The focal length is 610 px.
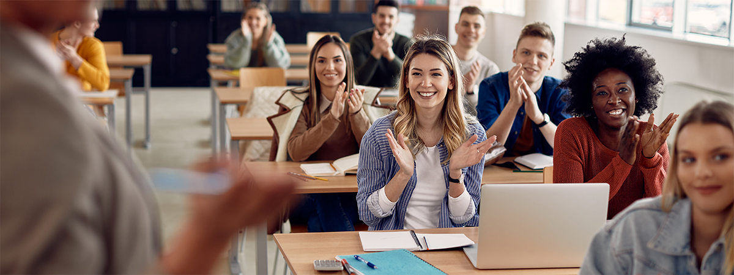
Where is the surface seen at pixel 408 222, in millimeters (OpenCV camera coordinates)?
(141, 291, 2096)

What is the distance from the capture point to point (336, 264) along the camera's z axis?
1528 mm

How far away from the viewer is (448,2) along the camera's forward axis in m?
9.38

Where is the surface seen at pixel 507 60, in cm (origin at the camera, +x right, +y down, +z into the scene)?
(195, -106, 850)

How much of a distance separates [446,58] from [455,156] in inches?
18.2

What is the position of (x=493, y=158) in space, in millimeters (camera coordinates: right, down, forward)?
(567, 94, 2744)

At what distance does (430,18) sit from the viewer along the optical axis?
30.9 feet

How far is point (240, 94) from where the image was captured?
4.43 metres

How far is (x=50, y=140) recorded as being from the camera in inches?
21.0

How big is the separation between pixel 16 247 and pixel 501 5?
378 inches

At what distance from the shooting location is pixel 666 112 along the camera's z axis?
4.31 m

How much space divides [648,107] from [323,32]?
24.8 feet

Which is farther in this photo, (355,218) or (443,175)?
(355,218)

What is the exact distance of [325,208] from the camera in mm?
2648

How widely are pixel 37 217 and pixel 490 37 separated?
369 inches

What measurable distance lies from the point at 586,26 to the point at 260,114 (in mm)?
3649

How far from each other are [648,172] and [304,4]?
8.15 m

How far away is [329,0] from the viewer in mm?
9586

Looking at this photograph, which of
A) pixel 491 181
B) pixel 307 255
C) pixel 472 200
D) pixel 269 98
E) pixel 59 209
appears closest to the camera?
pixel 59 209

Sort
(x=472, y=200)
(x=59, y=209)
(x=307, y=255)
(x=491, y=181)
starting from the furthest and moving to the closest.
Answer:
(x=491, y=181)
(x=472, y=200)
(x=307, y=255)
(x=59, y=209)

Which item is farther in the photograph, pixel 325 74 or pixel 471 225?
pixel 325 74

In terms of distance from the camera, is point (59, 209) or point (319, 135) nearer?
point (59, 209)

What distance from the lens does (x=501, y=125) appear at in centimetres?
279
